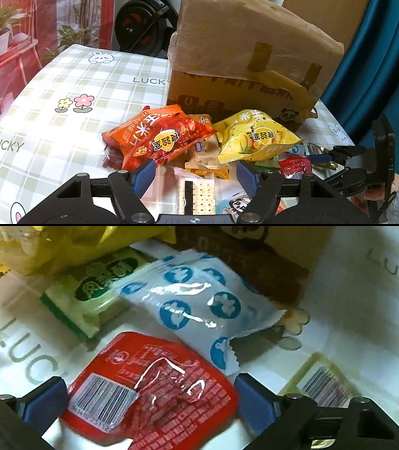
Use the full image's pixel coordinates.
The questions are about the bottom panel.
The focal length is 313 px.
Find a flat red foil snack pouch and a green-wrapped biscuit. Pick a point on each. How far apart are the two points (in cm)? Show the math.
Flat red foil snack pouch: pixel (152, 403), depth ≈ 14.1 cm
Green-wrapped biscuit: pixel (98, 287), depth ≈ 19.1 cm
Gap across the image ≈ 6.7 cm
Depth gap = 19.1 − 14.1 = 5.0 cm
Straight-line distance = √(gap across the image² + depth gap²) = √(6.7² + 5.0²) = 8.4 cm
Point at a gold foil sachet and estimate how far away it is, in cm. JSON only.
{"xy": [321, 382], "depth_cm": 15.7}
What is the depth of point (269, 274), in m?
0.19
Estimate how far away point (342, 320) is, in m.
0.19
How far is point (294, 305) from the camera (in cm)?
19.7
